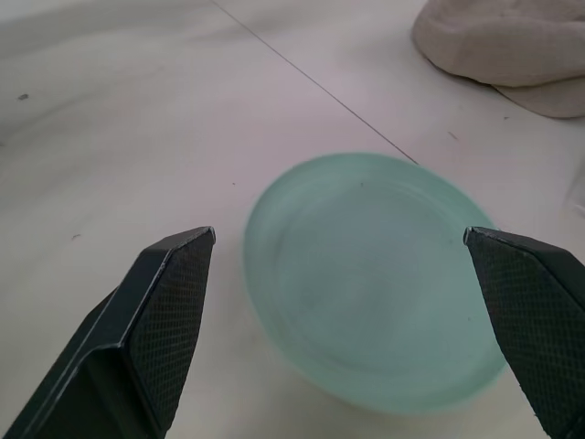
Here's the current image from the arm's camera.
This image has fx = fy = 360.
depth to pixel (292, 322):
22.9cm.
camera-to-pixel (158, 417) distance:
6.6cm.
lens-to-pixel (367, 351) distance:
22.6cm.
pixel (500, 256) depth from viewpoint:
8.6cm.
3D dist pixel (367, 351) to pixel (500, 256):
15.9cm.
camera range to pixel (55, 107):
33.9cm.
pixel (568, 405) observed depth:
6.5cm.
